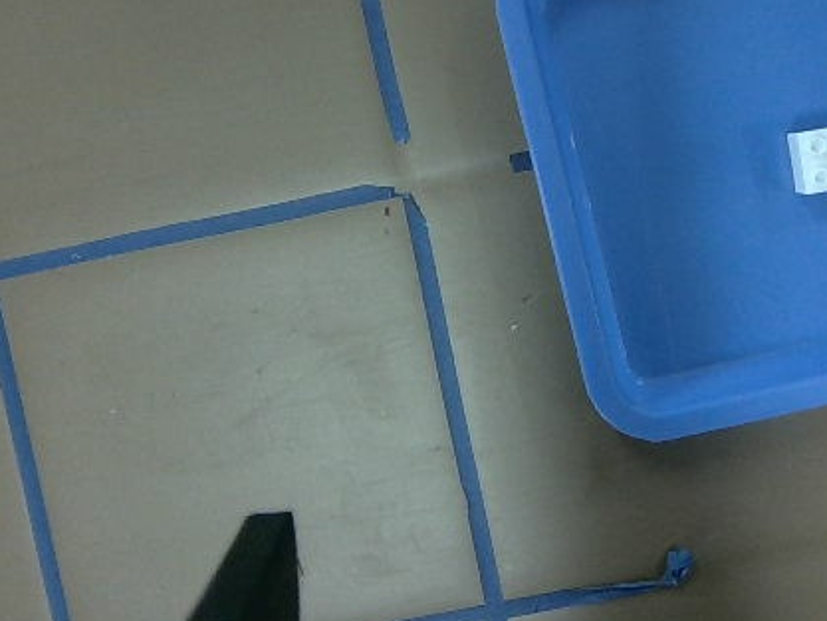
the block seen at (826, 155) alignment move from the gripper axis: 14.7 cm to the right; 4.0 cm up.
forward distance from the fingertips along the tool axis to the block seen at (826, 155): 31.9 cm.
